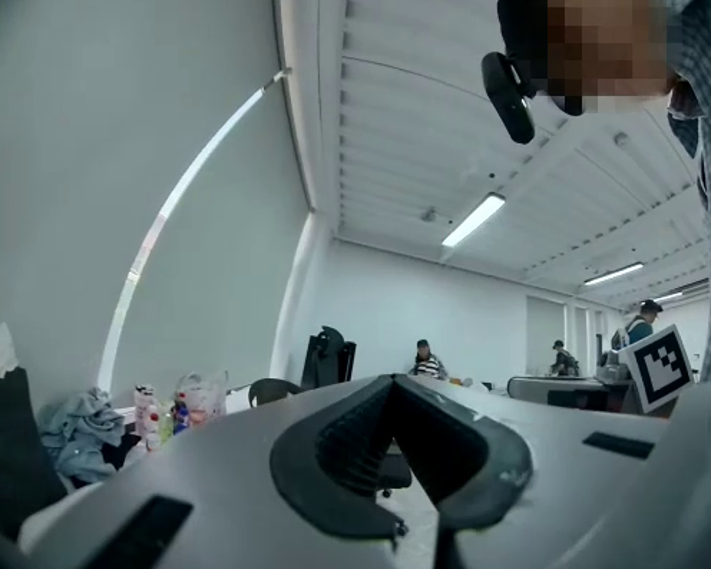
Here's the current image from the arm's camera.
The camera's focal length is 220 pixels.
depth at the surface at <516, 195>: 5.6 ft.
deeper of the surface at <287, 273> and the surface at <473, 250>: The surface at <473, 250>.
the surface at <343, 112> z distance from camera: 5.2 ft.
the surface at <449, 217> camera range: 8.6 ft.
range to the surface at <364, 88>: 4.3 ft.
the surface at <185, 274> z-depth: 3.2 ft.
